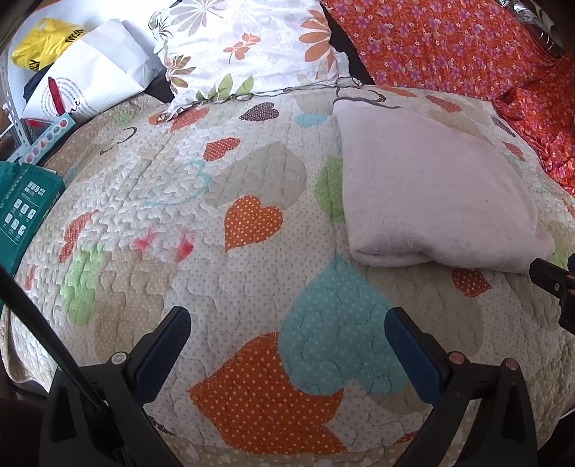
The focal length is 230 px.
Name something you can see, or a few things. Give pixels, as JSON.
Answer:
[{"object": "teal box", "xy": [19, 207]}, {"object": "floral pillow", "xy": [246, 40]}]

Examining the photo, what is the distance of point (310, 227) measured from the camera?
0.19m

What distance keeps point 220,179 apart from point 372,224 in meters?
0.19

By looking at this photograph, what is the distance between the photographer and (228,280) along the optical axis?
6.41 inches

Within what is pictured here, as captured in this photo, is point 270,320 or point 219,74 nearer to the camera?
point 270,320

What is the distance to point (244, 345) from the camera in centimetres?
13.2

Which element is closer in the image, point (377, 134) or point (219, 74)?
point (377, 134)

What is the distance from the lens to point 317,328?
133 mm

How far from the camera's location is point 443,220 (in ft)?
0.40

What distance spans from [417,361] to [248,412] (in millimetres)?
101

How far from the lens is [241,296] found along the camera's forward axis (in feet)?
0.50

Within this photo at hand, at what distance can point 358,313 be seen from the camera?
0.442 ft

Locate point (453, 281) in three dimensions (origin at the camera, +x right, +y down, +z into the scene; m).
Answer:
(0.124, 0.034, 0.135)

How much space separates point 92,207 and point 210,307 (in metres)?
0.28

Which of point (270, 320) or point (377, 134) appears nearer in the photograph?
point (270, 320)

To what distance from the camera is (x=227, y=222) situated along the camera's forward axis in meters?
0.20

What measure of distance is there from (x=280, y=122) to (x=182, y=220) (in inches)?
8.70

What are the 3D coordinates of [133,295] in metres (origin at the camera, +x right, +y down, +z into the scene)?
(-0.131, 0.052, 0.158)
